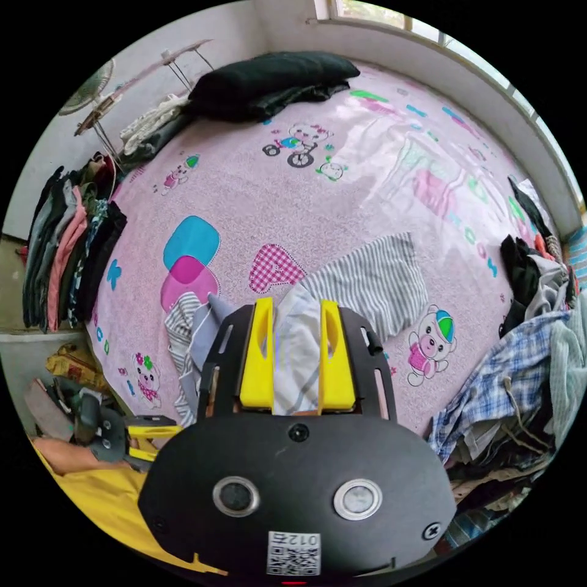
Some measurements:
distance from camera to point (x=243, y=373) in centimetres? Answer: 6.7
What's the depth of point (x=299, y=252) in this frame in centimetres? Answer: 25.9
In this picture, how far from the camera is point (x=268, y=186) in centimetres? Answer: 28.2
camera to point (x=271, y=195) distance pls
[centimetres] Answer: 27.8
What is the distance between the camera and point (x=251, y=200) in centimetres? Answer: 27.9
